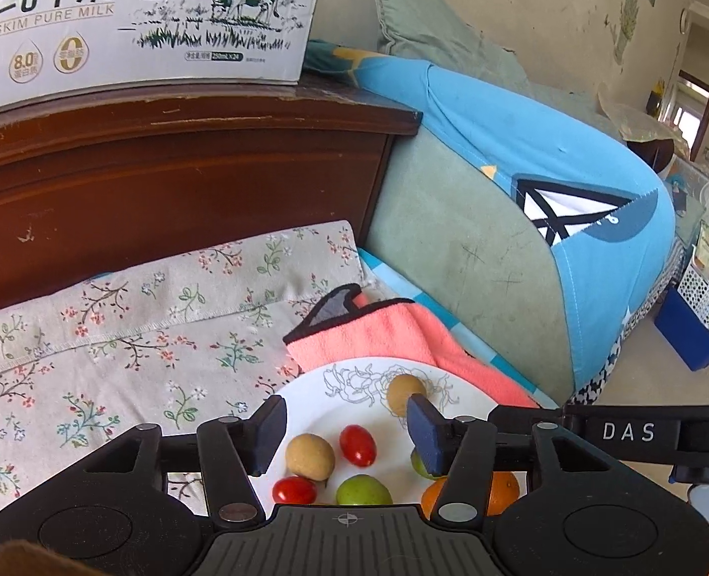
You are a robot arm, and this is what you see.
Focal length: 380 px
Prompt: How far back from the lens is the surface at <431, 23>? [metres]
Response: 0.588 meters.

Prompt: What's the distance between the surface at <559, 242> and the surface at <523, 515>? [metres]
Response: 0.300 meters.

Prompt: Has the surface at <328, 404> got more than 0.4 meters of space between it and the camera?
Response: No.

Prompt: Find the distance between the surface at <186, 464> and the camera. [metres]
Response: 0.083 meters.

Prompt: Is the surface at <176, 482> at a shallower depth than the surface at <559, 242>?
Response: Yes.

Prompt: 0.1 meters — is the surface at <523, 515> closer than that to the camera?
Response: Yes.

Prompt: How far does the camera sit from the surface at <555, 257>? [metres]
Response: 0.300 meters.

Prompt: Work out how far the surface at <186, 464> is from the surface at <176, 482>. [metres]
Response: 0.136 meters.

